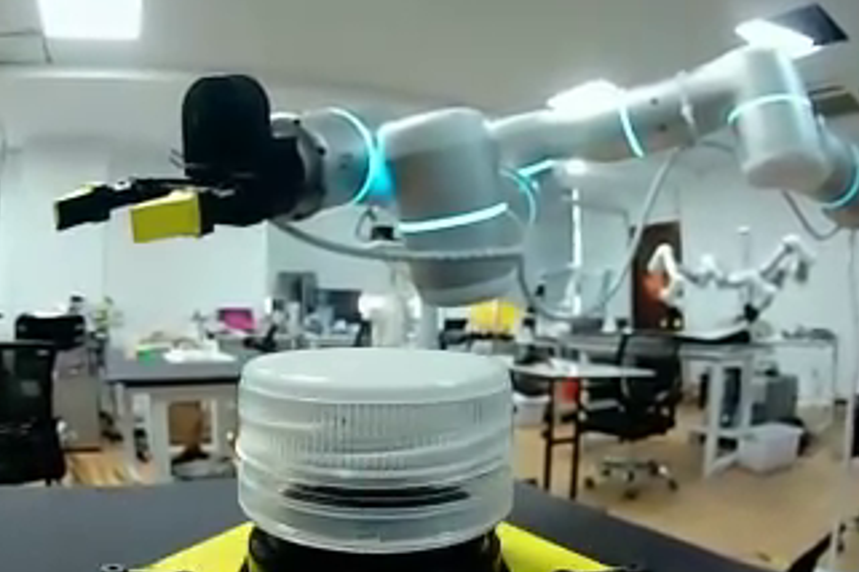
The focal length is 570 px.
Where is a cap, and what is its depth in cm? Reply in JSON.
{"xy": [370, 447], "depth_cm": 7.9}
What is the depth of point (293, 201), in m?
0.456
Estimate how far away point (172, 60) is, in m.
3.179
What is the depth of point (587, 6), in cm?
256.5
